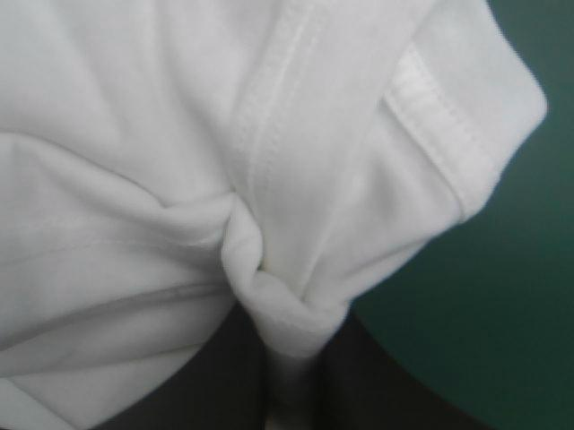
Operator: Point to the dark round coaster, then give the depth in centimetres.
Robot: I can't find the dark round coaster in this picture.
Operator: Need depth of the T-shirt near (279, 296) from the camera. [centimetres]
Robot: The T-shirt near (279, 296) has a depth from the camera of 9.0 centimetres.
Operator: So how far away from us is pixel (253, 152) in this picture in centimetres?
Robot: The range from the camera to pixel (253, 152) is 9.3 centimetres.
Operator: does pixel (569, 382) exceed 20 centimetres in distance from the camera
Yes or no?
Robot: no
